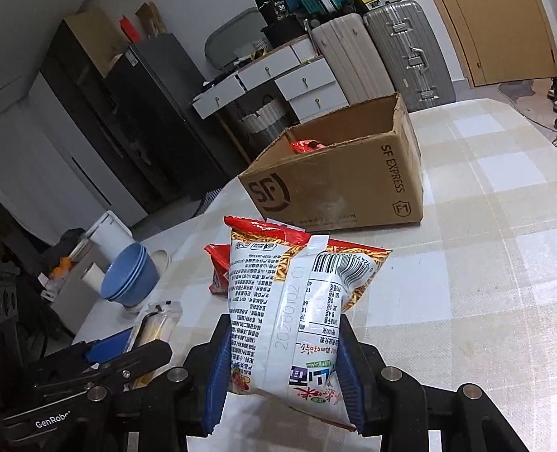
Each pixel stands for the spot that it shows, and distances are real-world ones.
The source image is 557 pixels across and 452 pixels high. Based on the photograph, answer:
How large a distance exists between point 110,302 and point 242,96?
5.968ft

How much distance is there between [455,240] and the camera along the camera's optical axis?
9.95 inches

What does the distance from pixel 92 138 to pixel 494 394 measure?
12.009 ft

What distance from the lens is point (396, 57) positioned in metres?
1.427

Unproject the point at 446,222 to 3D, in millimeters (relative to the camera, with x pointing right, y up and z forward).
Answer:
(192, 8, 278)

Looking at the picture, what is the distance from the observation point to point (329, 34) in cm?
145.5

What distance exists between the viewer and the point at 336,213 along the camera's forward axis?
0.340m

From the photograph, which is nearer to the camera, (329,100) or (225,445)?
(225,445)

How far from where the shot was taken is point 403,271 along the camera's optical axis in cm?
26.3

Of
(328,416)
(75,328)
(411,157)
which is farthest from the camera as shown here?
(75,328)

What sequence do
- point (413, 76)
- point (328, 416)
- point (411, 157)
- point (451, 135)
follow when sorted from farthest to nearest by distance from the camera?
point (413, 76) > point (451, 135) > point (411, 157) > point (328, 416)

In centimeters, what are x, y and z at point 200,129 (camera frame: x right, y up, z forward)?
(-67.0, 85.1, 225.6)

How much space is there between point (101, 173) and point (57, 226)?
97.7 cm

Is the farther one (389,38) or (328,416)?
(389,38)

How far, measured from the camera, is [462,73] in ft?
5.570

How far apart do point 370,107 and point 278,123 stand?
1818mm

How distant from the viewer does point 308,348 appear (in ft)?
0.329

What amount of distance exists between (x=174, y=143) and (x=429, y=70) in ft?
7.047

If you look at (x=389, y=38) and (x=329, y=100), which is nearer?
(x=389, y=38)

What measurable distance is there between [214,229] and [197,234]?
0.060m

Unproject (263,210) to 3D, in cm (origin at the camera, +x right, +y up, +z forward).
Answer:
(-2.1, 2.2, 38.9)

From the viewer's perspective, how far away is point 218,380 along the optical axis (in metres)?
0.079

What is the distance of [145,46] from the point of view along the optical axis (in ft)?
6.030
